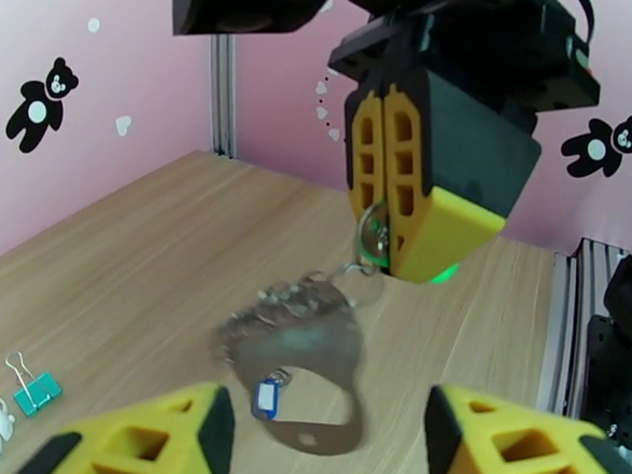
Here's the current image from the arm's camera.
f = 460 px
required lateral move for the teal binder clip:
left
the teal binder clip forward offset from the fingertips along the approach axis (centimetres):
13.8
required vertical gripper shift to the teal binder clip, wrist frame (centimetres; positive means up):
-24.0
